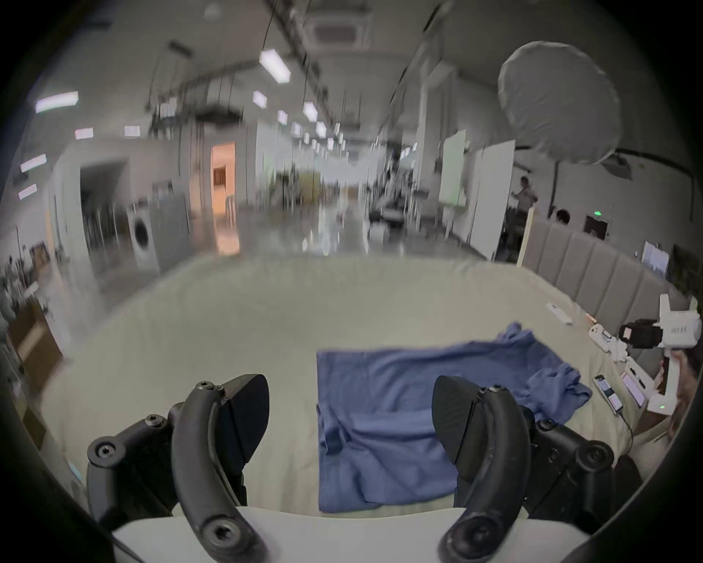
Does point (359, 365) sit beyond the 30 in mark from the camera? No.
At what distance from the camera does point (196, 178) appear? Looks like 551.3 cm.
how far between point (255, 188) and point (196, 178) Somewhere around 242.7 cm.
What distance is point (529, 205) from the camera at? 300.7 cm.
